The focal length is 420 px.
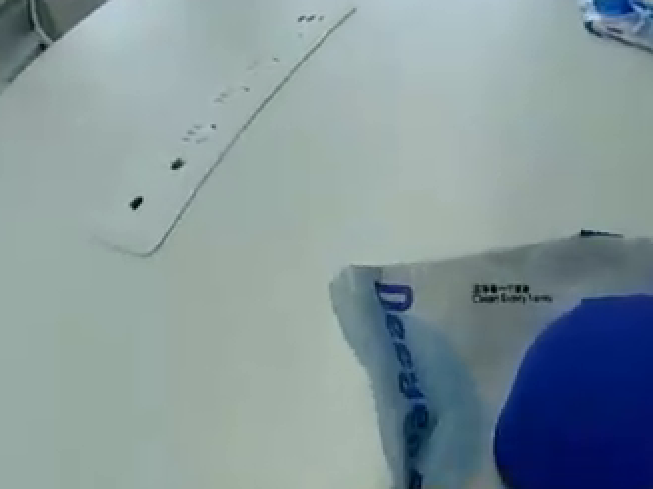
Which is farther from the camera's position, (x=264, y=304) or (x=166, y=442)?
(x=264, y=304)

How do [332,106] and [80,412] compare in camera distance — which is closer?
[80,412]

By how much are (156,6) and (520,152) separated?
557 mm

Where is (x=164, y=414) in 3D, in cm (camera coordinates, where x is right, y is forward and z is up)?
(-7.0, 15.5, -6.6)

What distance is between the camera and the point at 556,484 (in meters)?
0.094

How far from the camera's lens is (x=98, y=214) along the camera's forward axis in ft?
0.785

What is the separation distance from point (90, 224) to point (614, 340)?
277 mm

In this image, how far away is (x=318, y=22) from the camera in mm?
338

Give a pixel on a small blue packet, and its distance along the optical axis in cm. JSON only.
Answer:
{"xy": [630, 18], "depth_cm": 27.0}

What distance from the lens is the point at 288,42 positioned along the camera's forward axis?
321 mm

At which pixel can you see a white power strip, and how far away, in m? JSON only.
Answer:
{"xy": [230, 114], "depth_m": 0.268}

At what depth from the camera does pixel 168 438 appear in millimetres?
149

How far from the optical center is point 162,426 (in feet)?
0.500

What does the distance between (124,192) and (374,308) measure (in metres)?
0.185

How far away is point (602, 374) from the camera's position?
107 millimetres

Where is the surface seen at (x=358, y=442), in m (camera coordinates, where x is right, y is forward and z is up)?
(0.010, 0.136, -0.069)

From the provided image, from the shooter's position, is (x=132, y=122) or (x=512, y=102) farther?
(x=132, y=122)

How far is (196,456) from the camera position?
0.143 metres

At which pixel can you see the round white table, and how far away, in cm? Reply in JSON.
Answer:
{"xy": [50, 354], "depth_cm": 18.6}

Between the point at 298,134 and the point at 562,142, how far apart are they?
0.150 m
